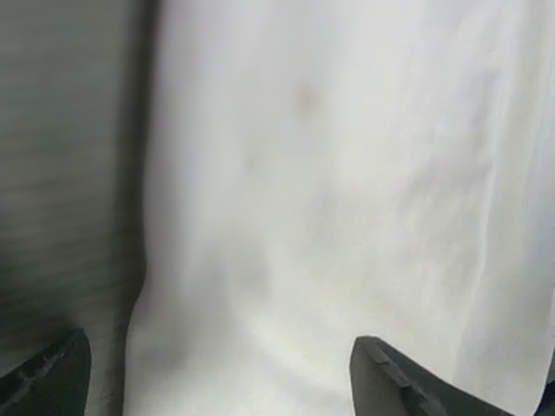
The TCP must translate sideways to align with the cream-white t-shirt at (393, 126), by 5.3 centimetres to the right.
